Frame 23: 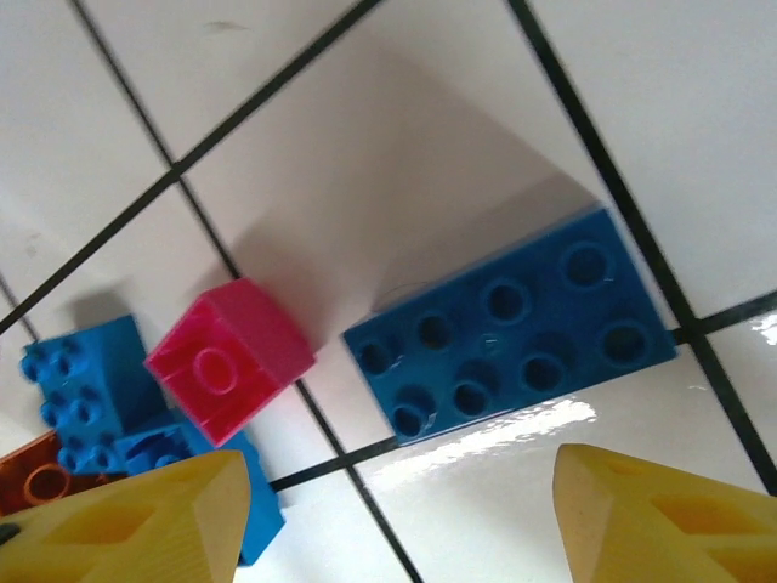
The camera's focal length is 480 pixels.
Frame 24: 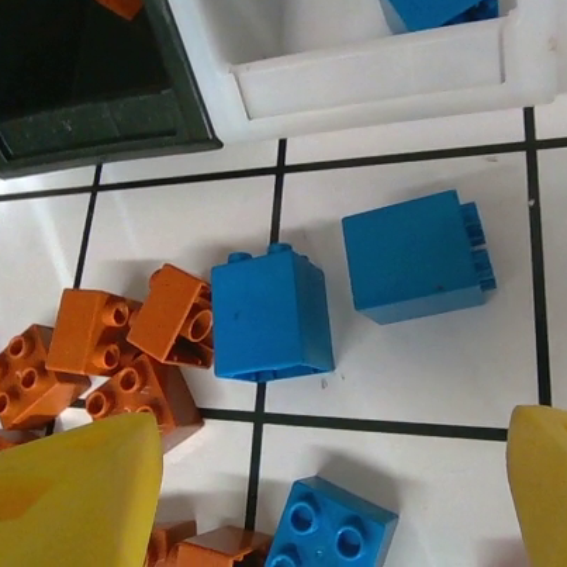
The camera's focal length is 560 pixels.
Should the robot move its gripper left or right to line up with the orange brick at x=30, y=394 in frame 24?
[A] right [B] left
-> B
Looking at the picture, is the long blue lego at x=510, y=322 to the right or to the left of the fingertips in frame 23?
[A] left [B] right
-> B
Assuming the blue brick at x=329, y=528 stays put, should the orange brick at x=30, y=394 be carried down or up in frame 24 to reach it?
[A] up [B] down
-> B
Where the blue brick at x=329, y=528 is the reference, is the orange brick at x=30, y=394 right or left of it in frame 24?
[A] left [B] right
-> A
